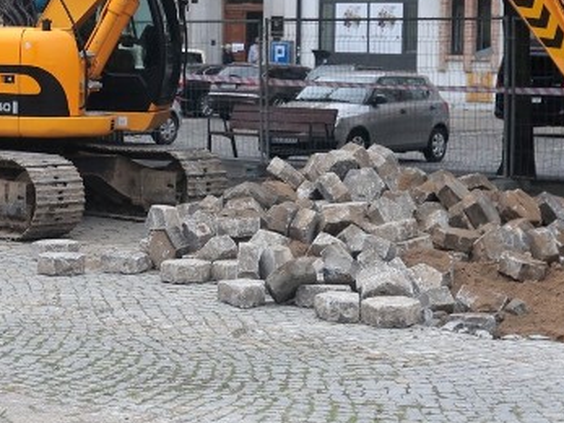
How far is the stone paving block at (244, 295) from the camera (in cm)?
1015.6
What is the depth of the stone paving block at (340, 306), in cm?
966.4
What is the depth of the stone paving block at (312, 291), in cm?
1014.1
